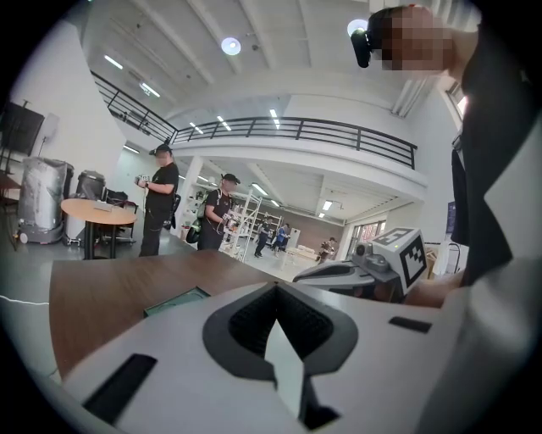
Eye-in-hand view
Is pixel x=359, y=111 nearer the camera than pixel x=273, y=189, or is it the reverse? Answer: Pixel x=359, y=111.
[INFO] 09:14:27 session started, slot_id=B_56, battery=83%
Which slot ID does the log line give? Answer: The log line gives the slot ID as B_56.
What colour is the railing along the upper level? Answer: Black
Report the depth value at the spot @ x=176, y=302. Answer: 33 cm.
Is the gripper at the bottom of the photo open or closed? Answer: Partly open
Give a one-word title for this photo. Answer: Workshop
